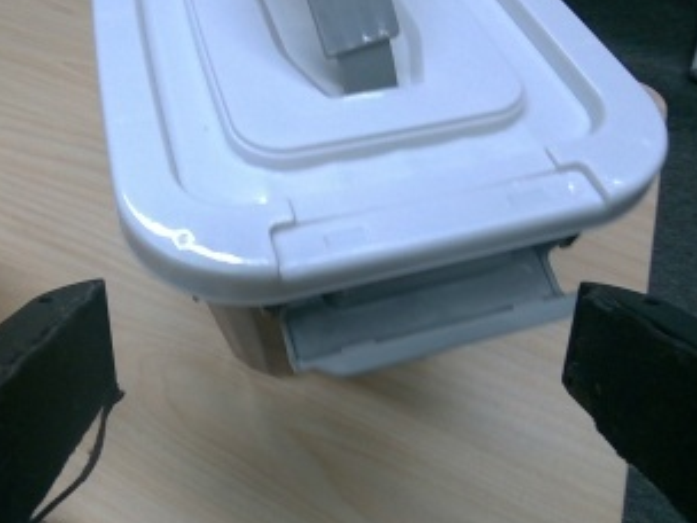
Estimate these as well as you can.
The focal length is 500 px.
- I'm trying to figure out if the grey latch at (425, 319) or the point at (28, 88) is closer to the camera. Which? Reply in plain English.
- I'd say the grey latch at (425, 319).
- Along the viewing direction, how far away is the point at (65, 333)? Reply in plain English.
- The point at (65, 333) sits about 0.070 metres away.
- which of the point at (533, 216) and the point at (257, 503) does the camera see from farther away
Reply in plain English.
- The point at (257, 503), by depth.
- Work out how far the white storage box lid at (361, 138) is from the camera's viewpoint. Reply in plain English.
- Roughly 0.148 metres from the viewpoint.
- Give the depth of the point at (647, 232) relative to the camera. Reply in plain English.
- Depth: 0.314 metres.
